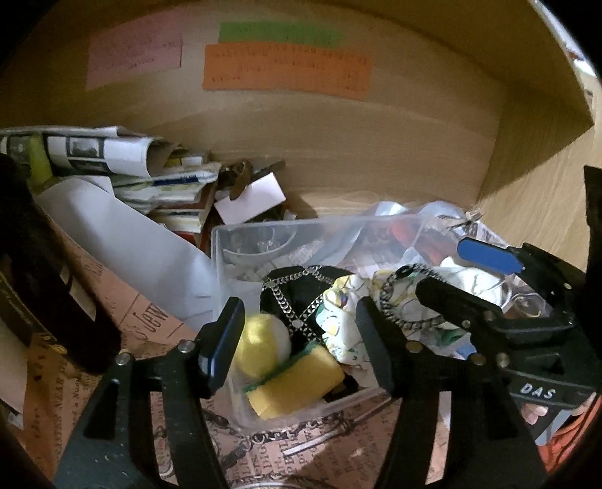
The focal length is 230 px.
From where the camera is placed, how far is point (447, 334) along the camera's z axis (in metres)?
0.17

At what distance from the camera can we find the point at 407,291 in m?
0.16

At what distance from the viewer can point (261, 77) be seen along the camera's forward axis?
0.22 m

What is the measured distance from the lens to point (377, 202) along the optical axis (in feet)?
1.18

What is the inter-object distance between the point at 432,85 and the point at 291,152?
0.24 meters

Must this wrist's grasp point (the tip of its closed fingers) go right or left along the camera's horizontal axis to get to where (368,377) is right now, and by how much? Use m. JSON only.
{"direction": "right", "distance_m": 0.045}

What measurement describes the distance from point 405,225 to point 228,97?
0.887 feet

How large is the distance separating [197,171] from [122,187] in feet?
0.23

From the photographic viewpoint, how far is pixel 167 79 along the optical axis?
0.19 meters

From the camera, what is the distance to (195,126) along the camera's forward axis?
238 millimetres

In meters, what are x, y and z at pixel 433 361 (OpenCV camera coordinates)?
(0.047, 0.043, 0.065)

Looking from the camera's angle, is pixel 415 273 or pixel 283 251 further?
pixel 283 251

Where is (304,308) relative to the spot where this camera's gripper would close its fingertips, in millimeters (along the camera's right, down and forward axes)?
(4, 18, 48)

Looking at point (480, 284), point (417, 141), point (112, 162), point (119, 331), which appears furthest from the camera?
point (417, 141)

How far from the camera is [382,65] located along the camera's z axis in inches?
8.86

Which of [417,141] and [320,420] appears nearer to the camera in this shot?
[320,420]

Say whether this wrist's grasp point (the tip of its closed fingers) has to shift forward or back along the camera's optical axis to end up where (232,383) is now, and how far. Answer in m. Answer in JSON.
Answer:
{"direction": "back", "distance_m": 0.032}

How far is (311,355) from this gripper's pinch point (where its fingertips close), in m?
0.04

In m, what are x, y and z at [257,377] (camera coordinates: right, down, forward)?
(-0.028, 0.086, 0.128)

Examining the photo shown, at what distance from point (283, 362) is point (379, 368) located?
0.245 feet

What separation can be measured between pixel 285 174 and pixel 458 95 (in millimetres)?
320

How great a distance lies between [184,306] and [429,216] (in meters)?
0.30

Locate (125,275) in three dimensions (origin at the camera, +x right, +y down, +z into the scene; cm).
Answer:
(-14.8, 2.7, 15.2)

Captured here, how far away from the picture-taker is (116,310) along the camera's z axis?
149mm

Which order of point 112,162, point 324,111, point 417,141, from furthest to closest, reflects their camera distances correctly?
point 417,141 > point 324,111 > point 112,162

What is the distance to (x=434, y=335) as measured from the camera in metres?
0.17

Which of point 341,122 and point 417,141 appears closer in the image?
point 341,122
